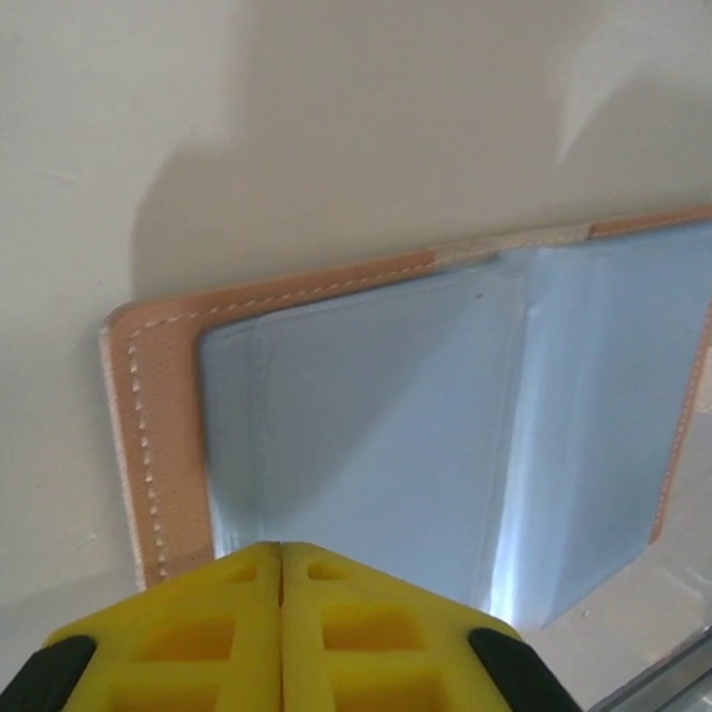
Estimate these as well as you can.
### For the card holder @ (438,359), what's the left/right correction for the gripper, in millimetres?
29 millimetres to the right or so.

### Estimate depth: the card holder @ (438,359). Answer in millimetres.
Close to 107 millimetres.

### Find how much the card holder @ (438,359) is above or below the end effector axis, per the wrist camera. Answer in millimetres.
You need 25 millimetres up.

